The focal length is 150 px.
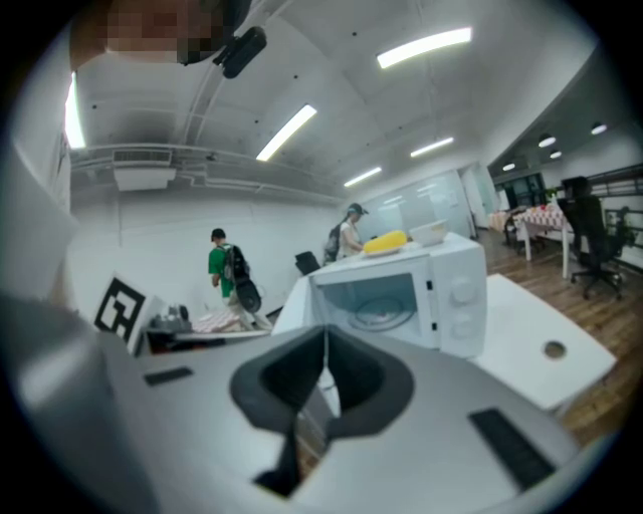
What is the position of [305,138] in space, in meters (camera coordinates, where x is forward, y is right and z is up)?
(3.065, -0.469, 2.721)

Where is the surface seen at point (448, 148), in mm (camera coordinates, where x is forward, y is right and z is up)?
(3330, 3799, 3242)

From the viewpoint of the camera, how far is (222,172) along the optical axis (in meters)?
2.545

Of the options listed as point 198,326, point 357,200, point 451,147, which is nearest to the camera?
point 198,326

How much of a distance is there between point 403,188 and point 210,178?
5.278 metres

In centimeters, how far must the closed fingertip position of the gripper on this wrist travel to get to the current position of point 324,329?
0.8

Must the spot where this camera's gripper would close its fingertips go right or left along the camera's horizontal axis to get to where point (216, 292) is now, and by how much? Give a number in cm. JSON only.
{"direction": "left", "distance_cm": 195.6}

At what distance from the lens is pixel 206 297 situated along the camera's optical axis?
217.5 cm

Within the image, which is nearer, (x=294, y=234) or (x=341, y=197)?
(x=294, y=234)

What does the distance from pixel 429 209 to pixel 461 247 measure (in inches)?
200.75

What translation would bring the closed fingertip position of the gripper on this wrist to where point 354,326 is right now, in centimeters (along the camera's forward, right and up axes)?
(36.2, 10.2, -19.4)

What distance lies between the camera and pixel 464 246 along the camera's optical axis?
0.721ft

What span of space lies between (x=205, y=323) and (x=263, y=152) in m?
2.426

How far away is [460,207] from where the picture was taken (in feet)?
11.595

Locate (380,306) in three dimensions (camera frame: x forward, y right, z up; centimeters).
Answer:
(53.9, 20.8, -20.6)

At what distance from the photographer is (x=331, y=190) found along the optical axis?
546.8cm

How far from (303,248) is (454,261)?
4.041m

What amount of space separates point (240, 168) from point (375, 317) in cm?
380.9

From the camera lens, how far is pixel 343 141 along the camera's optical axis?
351.0cm

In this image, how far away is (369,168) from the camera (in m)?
4.773

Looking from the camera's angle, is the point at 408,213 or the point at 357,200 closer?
the point at 408,213

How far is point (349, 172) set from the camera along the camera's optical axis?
5131 mm

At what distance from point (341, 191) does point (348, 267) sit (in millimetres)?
6102

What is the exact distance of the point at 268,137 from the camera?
2.617m

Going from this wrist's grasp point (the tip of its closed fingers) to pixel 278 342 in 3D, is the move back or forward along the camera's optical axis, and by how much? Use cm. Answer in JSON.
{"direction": "back", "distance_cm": 2.9}

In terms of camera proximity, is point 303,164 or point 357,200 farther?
point 357,200

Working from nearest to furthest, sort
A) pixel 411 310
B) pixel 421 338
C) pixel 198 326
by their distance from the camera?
pixel 421 338 → pixel 411 310 → pixel 198 326
